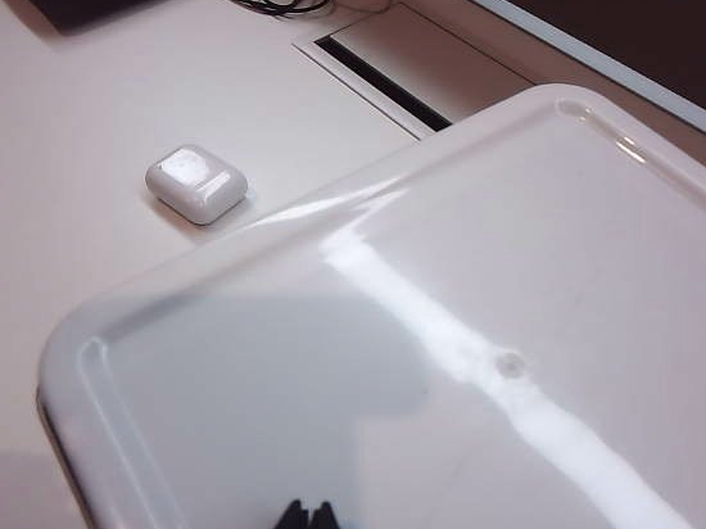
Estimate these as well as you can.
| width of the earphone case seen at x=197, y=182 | 52 millimeters |
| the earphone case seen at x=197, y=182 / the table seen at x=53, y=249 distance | 92 millimeters |
